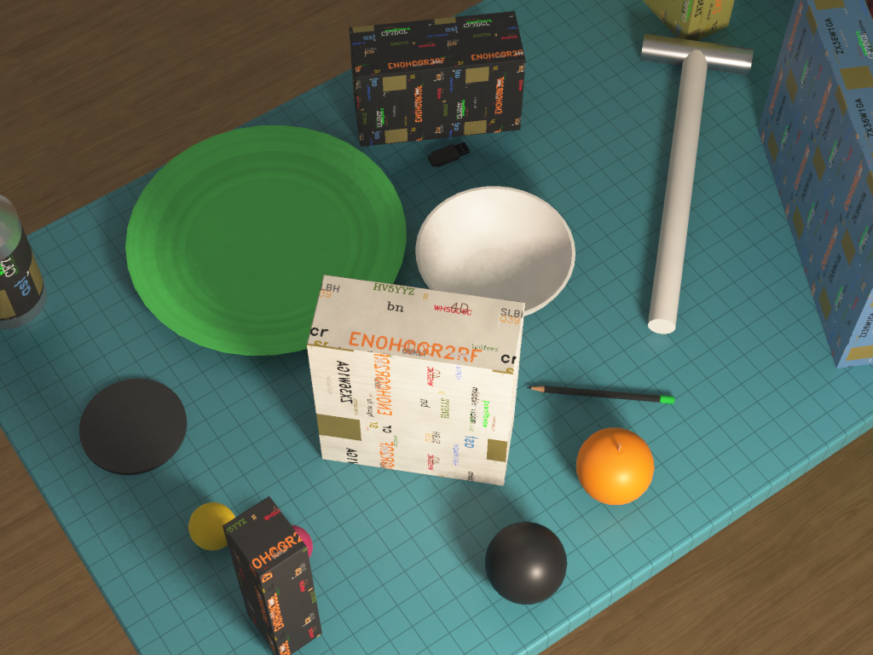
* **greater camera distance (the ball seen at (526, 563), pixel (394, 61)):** pixel (394, 61)
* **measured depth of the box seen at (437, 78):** 4.7 feet
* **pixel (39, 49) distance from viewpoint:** 9.3 feet
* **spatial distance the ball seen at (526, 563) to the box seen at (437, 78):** 1.6 feet
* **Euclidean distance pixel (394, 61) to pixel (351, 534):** 1.5 feet
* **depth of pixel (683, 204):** 4.7 feet
